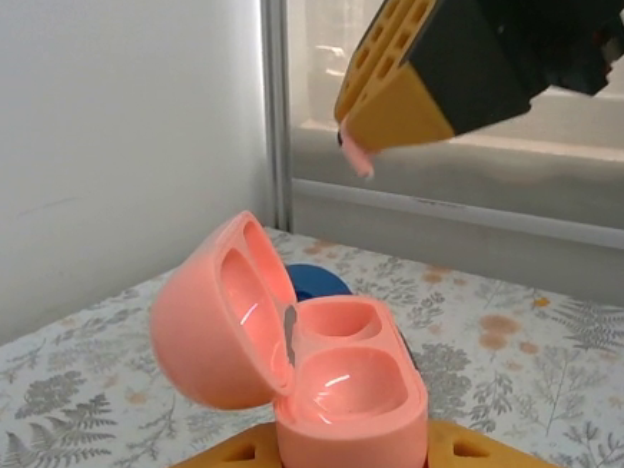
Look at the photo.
Operator: how far away is the salmon-pink charging case at <345, 434> from the camera in this shot
A) 16.7 centimetres
B) 4.4 centimetres
C) 6.9 centimetres
D) 10.7 centimetres
Robot: C)
Operator: Between pixel <258, 465> and pixel <441, 7>, which is further from where the shot was taken?
A) pixel <441, 7>
B) pixel <258, 465>
Robot: A)
Operator: From the camera's point of view, is pixel <484, 371> or pixel <438, 25> farther away?
A) pixel <438, 25>
B) pixel <484, 371>
Robot: B)
Operator: How far apart, point to point, are pixel <438, 25> and the salmon-pink charging case at <345, 434>?
A) 29.1 centimetres
B) 16.6 centimetres
Robot: B)
Operator: Which lies at a shorter distance from the camera: pixel <13, 425> or pixel <334, 93>?
A) pixel <13, 425>
B) pixel <334, 93>
Robot: A)
